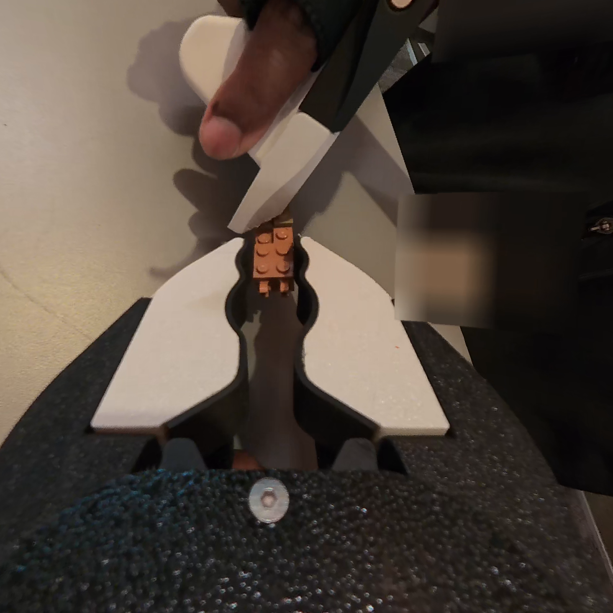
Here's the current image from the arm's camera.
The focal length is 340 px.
real distance the pale table near x=24, y=172 to the spot at x=225, y=45 - 9.5cm
viewer distance to the spot at x=225, y=45 - 9.8cm
depth to the spot at x=215, y=171 - 16.5cm
distance from camera to the pale table near x=24, y=172 - 12.0cm
nearest to cam (the spot at x=343, y=27|the spot at x=184, y=438) - The spot at x=184, y=438
the spot at x=398, y=444 z distance from camera - 6.5cm
measured distance the spot at x=184, y=438 to the spot at x=503, y=166 - 28.0cm
